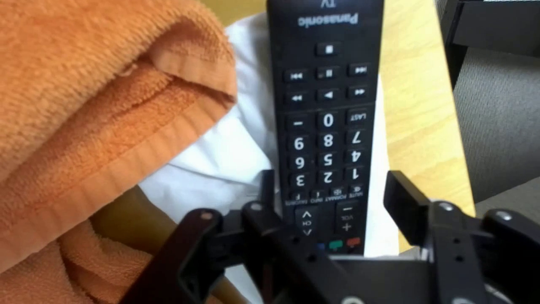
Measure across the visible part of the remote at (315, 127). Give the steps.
Actual size: about 4.7 cm
Endpoints: (276, 127), (373, 127)
Apparent size = 373 - 276 = 97 px
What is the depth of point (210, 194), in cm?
16.2
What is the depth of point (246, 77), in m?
0.150
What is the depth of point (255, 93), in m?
0.153
